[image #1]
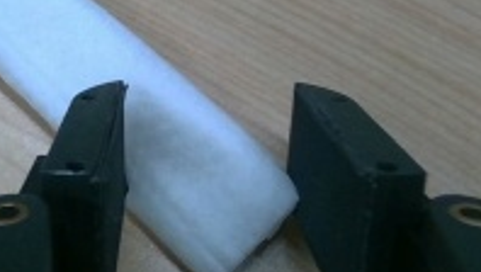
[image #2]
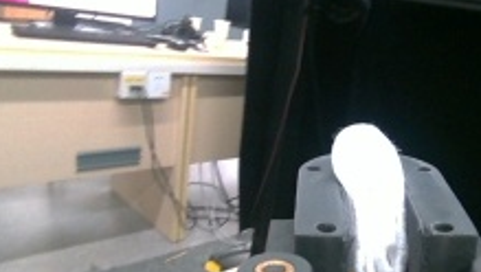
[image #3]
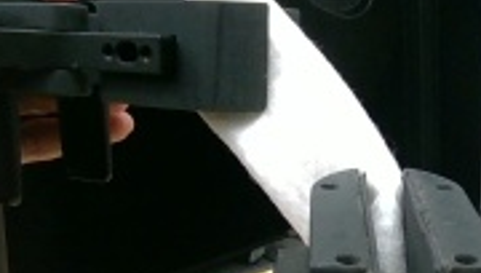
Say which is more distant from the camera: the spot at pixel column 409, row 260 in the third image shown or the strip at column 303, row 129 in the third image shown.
It would be the strip at column 303, row 129 in the third image shown.
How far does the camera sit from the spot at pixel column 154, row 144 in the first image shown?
Maybe 0.09 metres.
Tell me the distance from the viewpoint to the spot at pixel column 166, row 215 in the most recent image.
Depth: 1.55 metres.
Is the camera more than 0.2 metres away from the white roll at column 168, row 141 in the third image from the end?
No
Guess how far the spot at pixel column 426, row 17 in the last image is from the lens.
It's 1.62 metres away.
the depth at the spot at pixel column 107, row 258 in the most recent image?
It's roughly 1.51 metres from the lens.
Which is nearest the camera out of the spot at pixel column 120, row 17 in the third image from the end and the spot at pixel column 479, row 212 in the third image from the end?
It's the spot at pixel column 479, row 212 in the third image from the end.
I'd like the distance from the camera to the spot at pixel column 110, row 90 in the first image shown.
It's 0.09 metres away.
